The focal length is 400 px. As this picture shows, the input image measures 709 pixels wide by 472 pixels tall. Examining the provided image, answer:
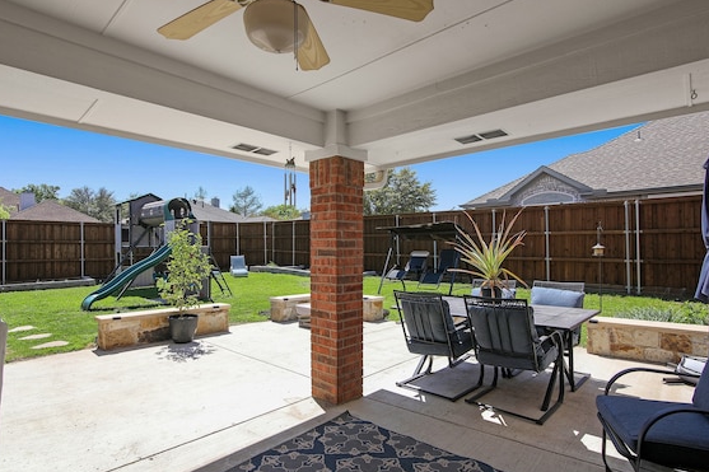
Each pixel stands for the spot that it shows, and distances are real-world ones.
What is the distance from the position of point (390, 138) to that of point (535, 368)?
2.36 m

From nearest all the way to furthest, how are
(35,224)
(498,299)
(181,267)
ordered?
(498,299) → (181,267) → (35,224)

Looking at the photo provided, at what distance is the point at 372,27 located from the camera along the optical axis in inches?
92.7

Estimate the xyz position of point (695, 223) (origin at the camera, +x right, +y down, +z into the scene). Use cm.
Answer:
(712, -26, 833)

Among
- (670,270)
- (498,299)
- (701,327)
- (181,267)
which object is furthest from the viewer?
(670,270)

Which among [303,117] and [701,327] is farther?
[701,327]

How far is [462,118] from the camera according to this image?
3.02 m

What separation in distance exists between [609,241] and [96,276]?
16213 millimetres

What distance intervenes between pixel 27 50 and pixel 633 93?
11.6 feet

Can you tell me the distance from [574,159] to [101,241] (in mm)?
17621

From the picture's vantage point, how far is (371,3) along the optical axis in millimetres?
1709

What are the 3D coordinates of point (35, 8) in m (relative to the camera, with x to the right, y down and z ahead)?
(-1.68, -1.19, 2.11)

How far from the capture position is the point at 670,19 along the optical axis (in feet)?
7.20

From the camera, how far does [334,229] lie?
11.9 ft

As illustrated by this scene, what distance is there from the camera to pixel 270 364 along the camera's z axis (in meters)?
4.82

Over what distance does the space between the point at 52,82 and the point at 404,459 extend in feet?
10.4

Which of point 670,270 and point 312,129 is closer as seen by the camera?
point 312,129

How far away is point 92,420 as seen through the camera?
3283 mm

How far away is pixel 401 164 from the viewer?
4.40 meters

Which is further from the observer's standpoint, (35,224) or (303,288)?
(35,224)

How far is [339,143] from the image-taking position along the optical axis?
3.73m

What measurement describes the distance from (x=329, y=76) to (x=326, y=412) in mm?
2785

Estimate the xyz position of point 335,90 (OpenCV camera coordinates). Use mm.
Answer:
(-159, -1192, 3304)
